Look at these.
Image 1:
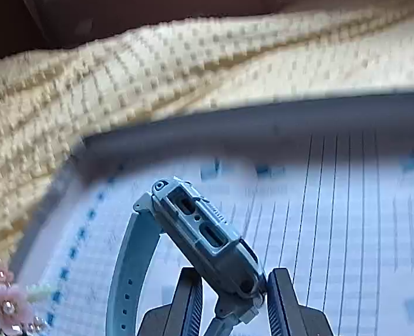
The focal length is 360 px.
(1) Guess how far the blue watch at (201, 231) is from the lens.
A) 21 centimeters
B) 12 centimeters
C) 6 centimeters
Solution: B) 12 centimeters
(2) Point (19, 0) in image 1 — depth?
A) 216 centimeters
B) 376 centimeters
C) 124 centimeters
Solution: C) 124 centimeters
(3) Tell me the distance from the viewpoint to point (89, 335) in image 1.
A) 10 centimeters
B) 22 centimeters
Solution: B) 22 centimeters
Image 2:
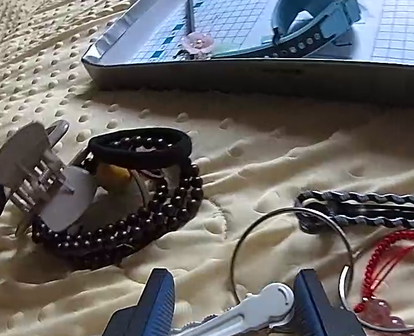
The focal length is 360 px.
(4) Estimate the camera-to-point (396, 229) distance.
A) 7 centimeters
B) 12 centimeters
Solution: B) 12 centimeters
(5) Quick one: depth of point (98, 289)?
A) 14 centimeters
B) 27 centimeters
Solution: A) 14 centimeters
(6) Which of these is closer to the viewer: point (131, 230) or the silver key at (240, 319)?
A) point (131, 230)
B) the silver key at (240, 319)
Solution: B) the silver key at (240, 319)
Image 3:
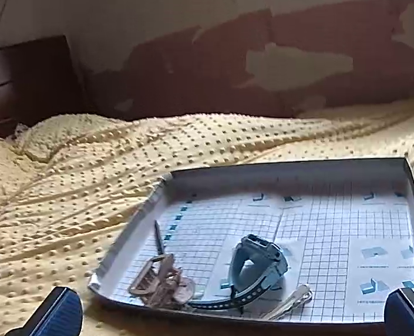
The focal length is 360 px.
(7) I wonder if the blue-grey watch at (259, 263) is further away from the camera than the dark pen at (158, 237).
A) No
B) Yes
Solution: A) No
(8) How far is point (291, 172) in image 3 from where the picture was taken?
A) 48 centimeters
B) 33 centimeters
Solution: A) 48 centimeters
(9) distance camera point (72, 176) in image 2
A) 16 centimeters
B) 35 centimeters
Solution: A) 16 centimeters
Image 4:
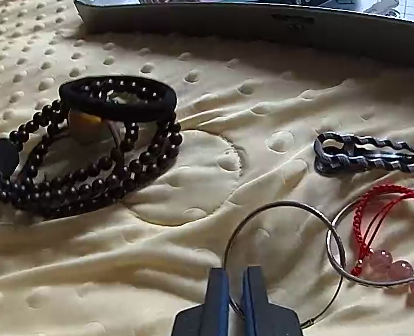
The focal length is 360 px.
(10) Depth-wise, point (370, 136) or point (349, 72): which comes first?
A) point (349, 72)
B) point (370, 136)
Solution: B) point (370, 136)
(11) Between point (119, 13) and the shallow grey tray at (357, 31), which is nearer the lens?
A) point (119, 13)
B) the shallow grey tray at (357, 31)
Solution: B) the shallow grey tray at (357, 31)
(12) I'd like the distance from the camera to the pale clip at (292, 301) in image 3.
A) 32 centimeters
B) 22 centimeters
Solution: A) 32 centimeters
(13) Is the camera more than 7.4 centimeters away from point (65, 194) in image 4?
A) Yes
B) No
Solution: A) Yes
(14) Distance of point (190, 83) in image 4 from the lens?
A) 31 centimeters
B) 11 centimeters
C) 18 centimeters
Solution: C) 18 centimeters
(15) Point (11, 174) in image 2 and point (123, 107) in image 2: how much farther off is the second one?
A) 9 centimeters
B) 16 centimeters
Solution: A) 9 centimeters
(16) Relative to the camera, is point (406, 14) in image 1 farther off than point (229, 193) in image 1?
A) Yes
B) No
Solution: A) Yes
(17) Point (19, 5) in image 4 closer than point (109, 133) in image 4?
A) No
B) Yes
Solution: A) No
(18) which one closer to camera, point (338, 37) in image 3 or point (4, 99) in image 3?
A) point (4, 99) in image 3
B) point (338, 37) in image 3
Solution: B) point (338, 37) in image 3
